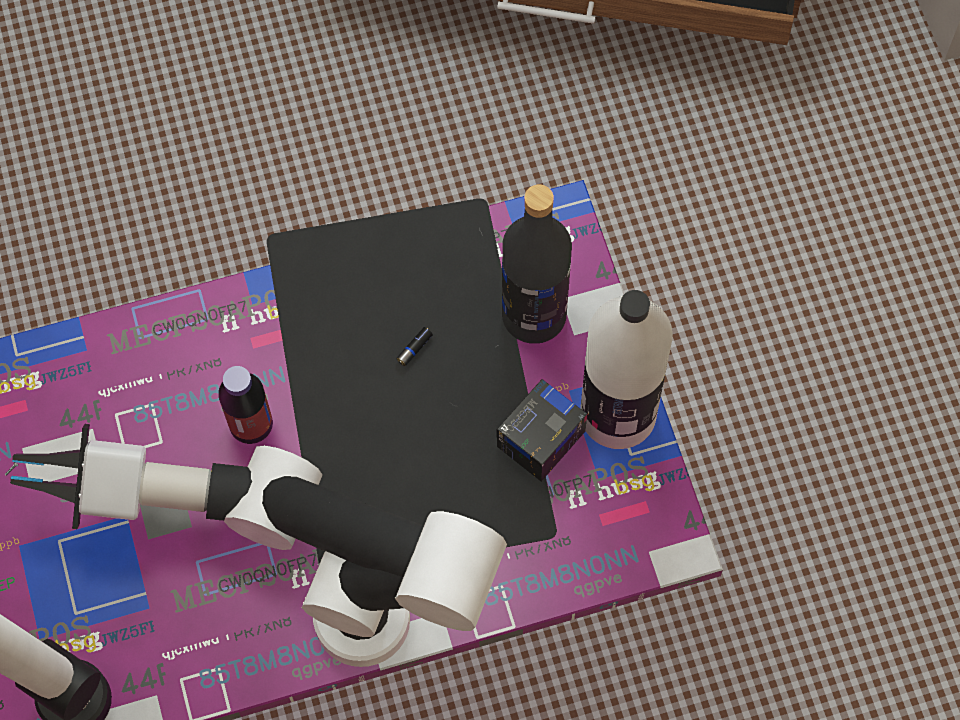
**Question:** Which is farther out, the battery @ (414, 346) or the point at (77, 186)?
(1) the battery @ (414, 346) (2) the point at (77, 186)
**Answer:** (2) the point at (77, 186)

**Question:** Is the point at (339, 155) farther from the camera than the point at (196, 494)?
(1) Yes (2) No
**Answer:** (1) Yes

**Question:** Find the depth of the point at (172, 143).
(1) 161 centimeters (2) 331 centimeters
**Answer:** (2) 331 centimeters

